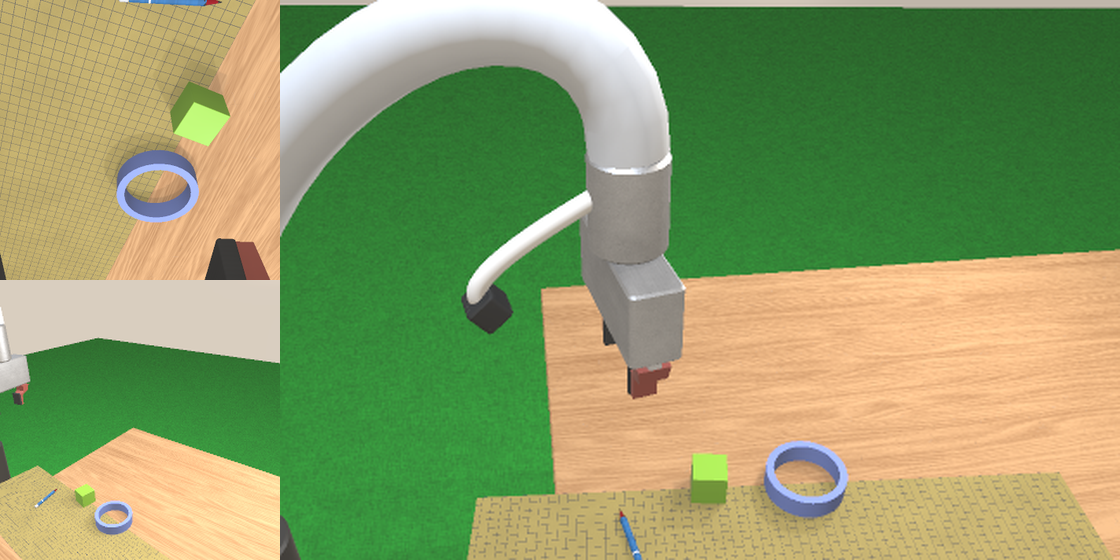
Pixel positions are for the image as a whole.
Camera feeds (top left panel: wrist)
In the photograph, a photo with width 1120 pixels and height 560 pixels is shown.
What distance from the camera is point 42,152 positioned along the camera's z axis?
45.8 centimetres

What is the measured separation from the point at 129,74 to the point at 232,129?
0.129 metres

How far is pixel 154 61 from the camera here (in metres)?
0.395

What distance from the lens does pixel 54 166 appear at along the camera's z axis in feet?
1.545

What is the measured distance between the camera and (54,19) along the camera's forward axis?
36.7 centimetres

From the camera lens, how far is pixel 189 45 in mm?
387

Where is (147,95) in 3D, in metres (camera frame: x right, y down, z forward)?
(0.007, -0.045, 0.417)

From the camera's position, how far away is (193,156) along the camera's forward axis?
468 millimetres

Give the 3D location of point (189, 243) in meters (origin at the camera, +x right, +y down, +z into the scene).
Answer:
(0.068, 0.142, 0.561)

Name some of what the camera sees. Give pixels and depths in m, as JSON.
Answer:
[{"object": "cube", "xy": [199, 114], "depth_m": 0.386}]

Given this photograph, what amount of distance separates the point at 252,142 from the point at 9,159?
0.275 meters

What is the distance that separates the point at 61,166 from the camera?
0.471m

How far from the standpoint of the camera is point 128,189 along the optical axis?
496 mm
